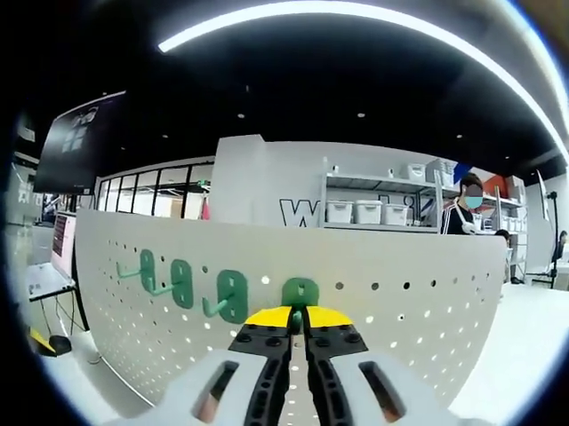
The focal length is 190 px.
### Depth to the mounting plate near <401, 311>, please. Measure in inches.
About 4.4 in.

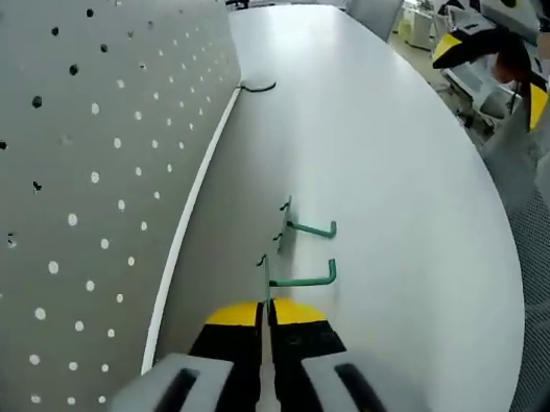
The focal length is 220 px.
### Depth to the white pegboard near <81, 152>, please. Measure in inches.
About 2.9 in.

